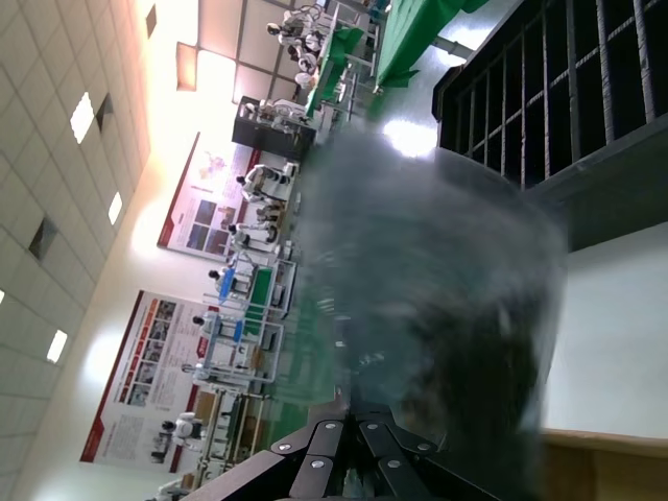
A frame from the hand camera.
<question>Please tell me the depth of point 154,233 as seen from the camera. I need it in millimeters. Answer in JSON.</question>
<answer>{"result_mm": 7839}</answer>
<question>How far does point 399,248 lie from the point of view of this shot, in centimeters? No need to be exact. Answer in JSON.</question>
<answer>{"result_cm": 19}</answer>
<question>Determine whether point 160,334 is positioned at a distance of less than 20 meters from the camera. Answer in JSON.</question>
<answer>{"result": true}</answer>
